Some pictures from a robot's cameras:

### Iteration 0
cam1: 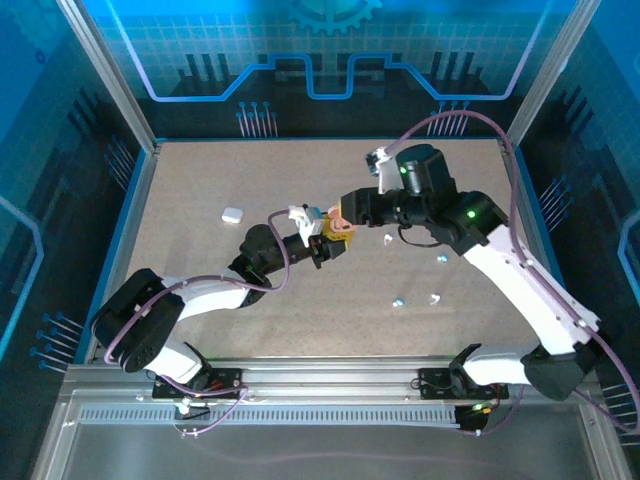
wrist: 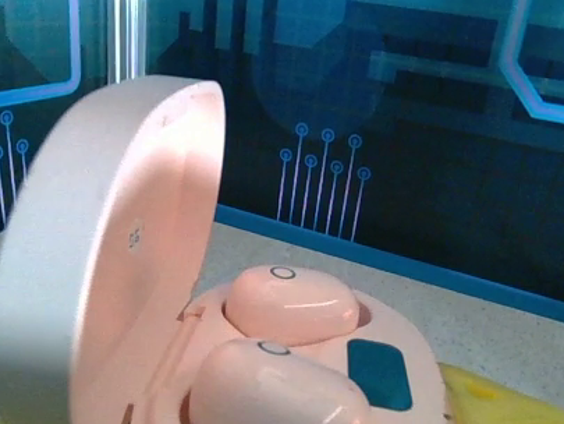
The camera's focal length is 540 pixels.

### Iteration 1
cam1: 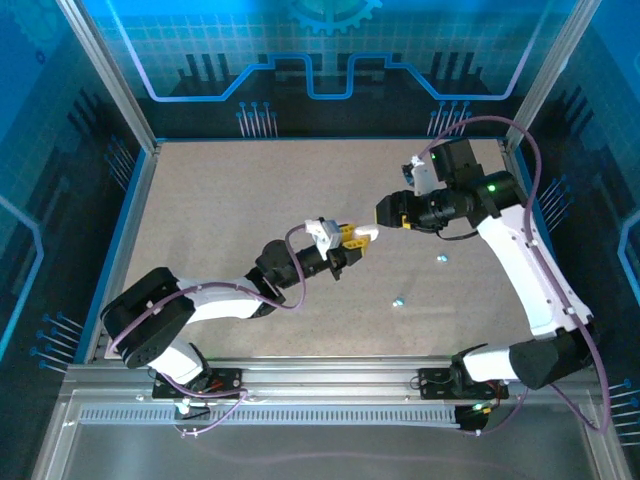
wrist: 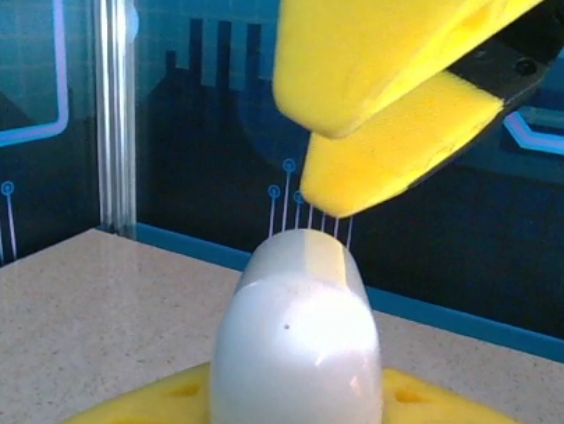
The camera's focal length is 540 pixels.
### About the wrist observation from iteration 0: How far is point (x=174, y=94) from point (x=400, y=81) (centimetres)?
60.8

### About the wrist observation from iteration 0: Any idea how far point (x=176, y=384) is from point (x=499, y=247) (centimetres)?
64.3

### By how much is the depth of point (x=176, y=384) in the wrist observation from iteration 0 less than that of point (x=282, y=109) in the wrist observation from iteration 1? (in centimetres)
2.8

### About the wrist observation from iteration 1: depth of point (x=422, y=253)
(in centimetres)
64.8

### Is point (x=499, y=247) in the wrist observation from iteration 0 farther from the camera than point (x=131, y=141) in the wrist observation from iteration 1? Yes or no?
no

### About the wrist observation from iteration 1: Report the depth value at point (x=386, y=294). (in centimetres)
67.8

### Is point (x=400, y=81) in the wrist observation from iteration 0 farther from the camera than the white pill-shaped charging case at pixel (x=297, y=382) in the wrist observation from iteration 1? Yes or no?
yes

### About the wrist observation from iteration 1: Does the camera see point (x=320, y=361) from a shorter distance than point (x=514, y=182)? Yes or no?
yes

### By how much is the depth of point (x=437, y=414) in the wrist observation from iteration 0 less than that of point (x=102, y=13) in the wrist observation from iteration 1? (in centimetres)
65.2

